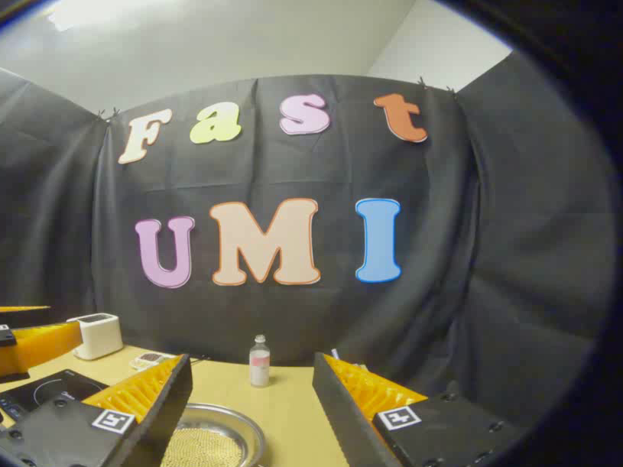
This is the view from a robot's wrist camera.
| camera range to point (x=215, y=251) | 85.3 centimeters |
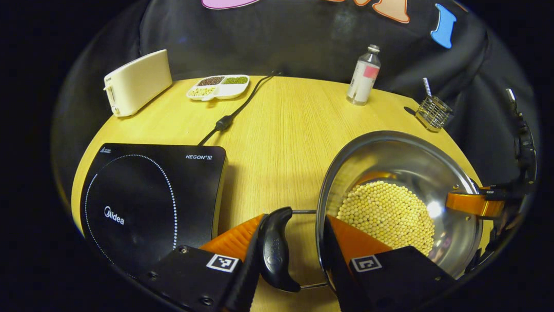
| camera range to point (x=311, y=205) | 18.6 centimeters |
